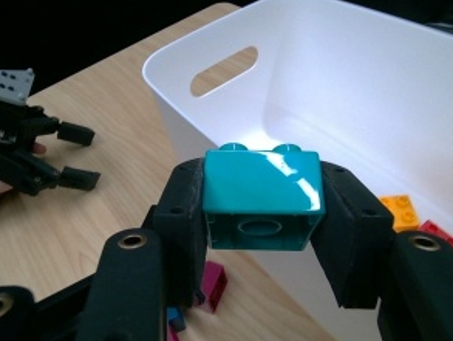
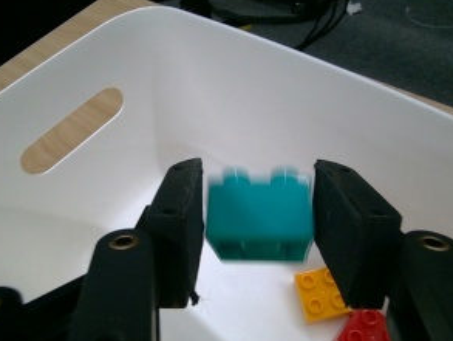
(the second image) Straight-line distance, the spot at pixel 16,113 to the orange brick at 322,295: 220 millimeters.
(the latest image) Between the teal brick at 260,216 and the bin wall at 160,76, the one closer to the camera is the teal brick.
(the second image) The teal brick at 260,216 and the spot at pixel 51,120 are 176 millimeters apart.
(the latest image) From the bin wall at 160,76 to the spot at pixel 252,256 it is 189 millimeters.
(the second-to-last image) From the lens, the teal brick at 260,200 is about 92 millimeters away.
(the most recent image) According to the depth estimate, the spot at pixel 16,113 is 198 millimeters from the camera.
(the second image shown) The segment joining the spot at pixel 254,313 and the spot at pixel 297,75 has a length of 166 millimeters.
